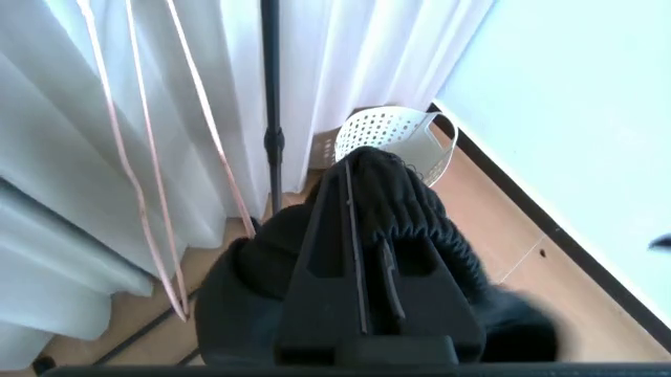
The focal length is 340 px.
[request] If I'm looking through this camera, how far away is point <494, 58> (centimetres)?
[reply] Approximately 130.6 cm.
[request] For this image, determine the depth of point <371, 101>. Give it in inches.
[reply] Approximately 50.3 in.
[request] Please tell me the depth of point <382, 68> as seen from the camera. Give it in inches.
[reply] Approximately 44.1 in.
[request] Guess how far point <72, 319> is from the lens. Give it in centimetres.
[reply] Approximately 94.9 cm.
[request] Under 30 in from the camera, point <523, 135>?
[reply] No.
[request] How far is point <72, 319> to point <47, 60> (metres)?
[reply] Approximately 0.812 m.
